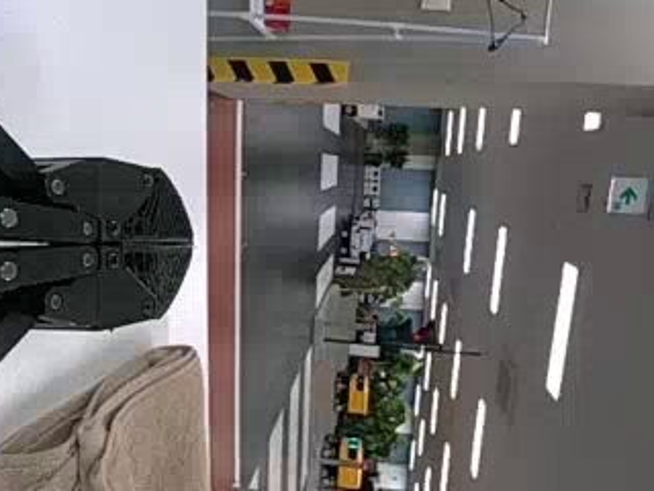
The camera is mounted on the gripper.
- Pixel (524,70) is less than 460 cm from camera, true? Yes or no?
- yes
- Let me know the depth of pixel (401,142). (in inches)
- 443.2 in
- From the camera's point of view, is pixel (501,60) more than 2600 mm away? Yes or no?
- no
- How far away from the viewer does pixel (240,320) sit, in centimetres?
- 356.0 cm
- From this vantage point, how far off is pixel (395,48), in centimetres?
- 191.3 cm
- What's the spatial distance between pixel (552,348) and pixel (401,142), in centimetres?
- 793.7 cm
